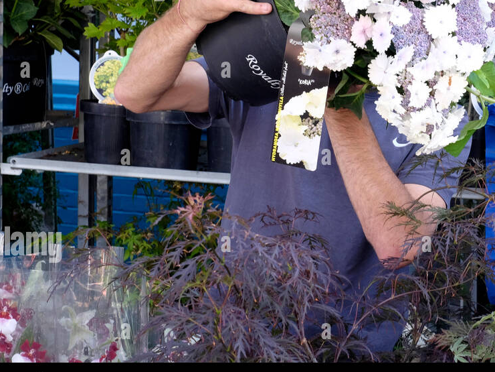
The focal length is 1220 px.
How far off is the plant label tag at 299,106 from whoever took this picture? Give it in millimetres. 1562 mm.
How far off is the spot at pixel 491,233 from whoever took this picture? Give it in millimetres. 1633 mm.
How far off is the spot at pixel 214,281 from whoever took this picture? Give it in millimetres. 1451 mm.
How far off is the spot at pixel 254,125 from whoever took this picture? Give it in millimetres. 2329 mm.
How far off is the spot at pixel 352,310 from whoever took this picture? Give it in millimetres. 1547 mm.
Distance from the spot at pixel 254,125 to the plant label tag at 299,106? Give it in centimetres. 78.7 cm.
